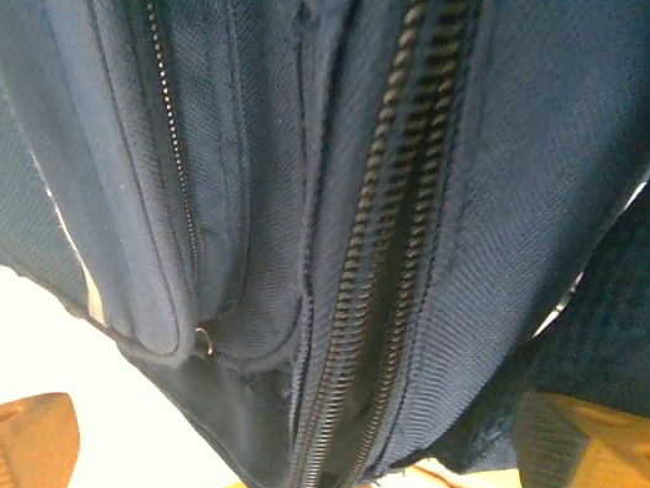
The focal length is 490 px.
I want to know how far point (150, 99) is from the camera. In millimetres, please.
93 mm.
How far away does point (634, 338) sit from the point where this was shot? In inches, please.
3.6 in.
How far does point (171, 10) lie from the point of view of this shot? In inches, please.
3.3 in.
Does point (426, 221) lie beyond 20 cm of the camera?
No.
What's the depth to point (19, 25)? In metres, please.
0.097 m.
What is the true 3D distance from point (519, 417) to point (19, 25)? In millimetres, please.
129 mm.
